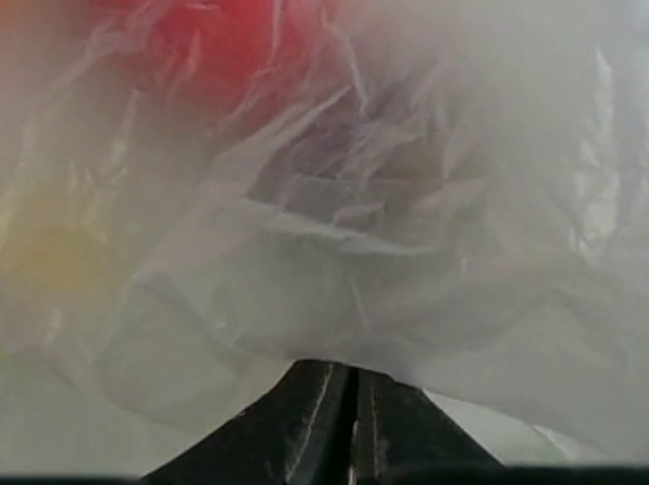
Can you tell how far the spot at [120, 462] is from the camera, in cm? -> 23.7 cm
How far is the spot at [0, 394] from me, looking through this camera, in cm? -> 22.8 cm
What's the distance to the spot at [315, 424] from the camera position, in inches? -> 3.8 in
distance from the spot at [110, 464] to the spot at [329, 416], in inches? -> 6.2 in
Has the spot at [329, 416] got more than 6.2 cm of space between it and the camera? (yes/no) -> yes
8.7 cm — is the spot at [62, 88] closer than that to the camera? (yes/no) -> no
